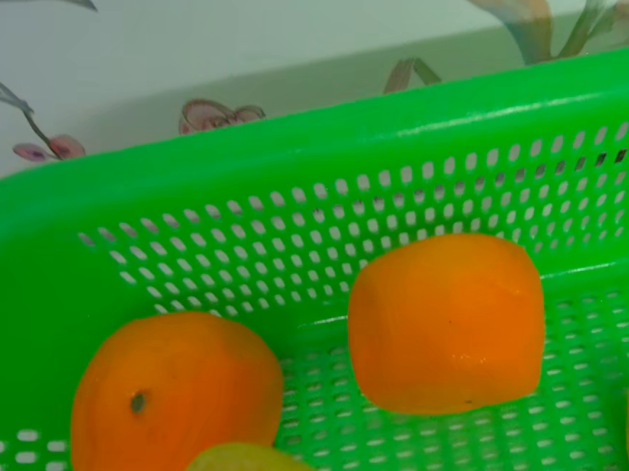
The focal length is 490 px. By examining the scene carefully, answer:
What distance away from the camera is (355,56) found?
23.0 centimetres

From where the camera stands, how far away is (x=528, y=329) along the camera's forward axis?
14.9 centimetres

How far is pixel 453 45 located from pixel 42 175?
0.172m

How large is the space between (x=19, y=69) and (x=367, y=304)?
179 mm

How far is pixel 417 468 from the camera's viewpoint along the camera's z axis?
19.5cm

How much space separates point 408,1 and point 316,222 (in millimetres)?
100

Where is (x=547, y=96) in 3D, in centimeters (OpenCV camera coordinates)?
(7.2, -4.0, 14.4)

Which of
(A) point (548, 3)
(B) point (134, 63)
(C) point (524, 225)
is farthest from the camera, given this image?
(B) point (134, 63)

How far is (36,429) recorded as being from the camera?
0.199 metres

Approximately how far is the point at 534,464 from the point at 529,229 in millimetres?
91

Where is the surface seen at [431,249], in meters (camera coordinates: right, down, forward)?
(0.040, 0.005, 0.159)

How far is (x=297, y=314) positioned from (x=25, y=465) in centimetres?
11.0

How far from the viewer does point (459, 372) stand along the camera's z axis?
0.151 meters

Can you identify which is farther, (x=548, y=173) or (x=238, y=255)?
(x=238, y=255)

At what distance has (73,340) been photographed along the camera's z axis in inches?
8.03

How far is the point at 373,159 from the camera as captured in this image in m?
0.154

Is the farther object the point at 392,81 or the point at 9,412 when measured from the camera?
the point at 392,81

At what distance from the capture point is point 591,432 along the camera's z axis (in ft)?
0.599

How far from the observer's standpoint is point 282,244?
0.185 metres

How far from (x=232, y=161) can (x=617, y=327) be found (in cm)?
17.3

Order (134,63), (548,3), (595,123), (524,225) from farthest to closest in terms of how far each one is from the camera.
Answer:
(134,63), (548,3), (524,225), (595,123)

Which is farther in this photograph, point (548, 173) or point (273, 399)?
point (273, 399)

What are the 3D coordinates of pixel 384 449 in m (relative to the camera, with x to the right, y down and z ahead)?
(0.030, 0.086, 0.201)
